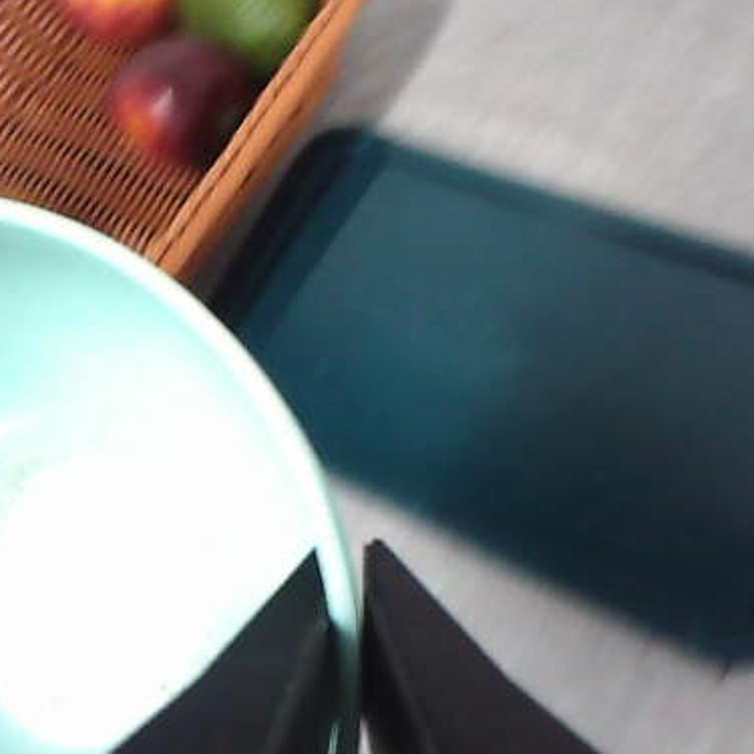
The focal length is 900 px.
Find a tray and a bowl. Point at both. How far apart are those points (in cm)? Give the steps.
Tray: at (636, 407), depth ≈ 36.0 cm
Bowl: at (1, 487), depth ≈ 16.2 cm
Gap across the image ≈ 17.6 cm
Depth gap = 36.0 - 16.2 = 19.8 cm
Distance = sqrt(gap across the image^2 + depth gap^2) = sqrt(17.6^2 + 19.8^2) = 26.5 cm
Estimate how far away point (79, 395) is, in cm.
15.4
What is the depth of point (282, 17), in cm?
40.2
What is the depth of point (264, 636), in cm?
9.5
